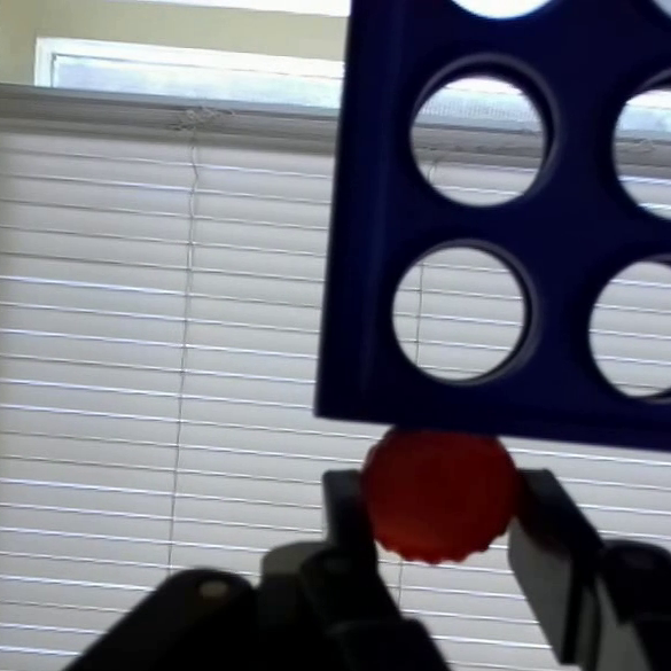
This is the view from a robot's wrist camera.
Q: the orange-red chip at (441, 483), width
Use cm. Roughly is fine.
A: 3
